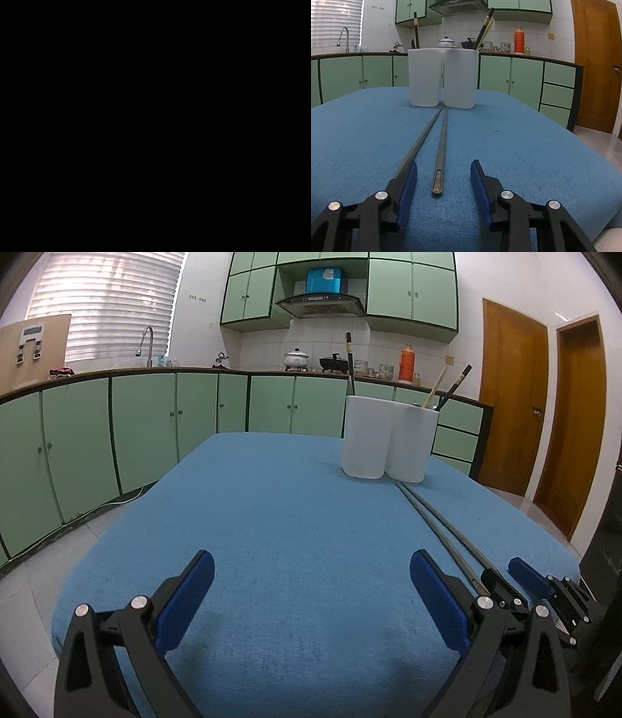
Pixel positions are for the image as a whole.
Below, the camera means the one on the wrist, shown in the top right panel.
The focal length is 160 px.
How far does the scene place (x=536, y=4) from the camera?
4.506 feet

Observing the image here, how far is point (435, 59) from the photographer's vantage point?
0.31 m

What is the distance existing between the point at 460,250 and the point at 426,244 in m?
0.02

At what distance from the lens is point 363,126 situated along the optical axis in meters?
0.20

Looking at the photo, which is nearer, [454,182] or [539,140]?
[454,182]

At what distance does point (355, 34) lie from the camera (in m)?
1.54

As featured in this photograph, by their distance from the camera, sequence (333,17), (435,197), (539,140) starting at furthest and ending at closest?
(333,17) > (539,140) > (435,197)

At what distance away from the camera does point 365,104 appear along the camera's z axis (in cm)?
33.2

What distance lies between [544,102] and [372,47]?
2.37m

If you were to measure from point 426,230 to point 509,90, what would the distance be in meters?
1.81

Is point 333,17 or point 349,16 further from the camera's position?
point 349,16

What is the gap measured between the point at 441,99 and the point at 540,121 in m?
0.23

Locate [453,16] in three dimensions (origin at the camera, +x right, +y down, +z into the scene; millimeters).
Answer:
(-147, -1768, 2203)

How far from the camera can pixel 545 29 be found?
179.7 centimetres

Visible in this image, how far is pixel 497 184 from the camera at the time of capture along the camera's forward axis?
0.302ft

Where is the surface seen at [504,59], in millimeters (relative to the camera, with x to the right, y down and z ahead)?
(433, -728, 1664)

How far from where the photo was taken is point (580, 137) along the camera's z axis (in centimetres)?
160.4
